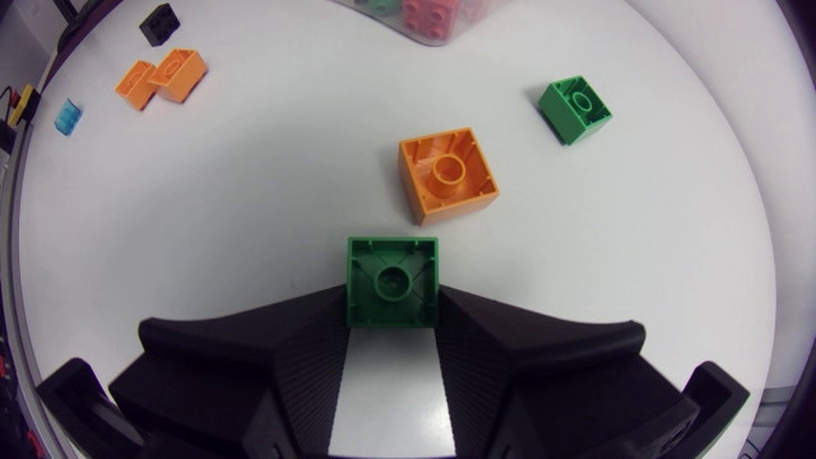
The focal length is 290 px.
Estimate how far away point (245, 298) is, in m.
0.112
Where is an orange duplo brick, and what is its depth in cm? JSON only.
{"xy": [443, 148], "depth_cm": 12.1}
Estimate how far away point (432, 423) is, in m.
0.099
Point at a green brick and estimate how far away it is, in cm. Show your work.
Location: (392, 268)
Edge pixels: (392, 237), (392, 327)
Span in the image = 327 − 237 = 90 px
Actual span ≈ 3.1 cm
Depth = focal length × actual span / span in the image = 290 × 3.1 / 90 = 10.0 cm
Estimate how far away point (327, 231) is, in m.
0.123
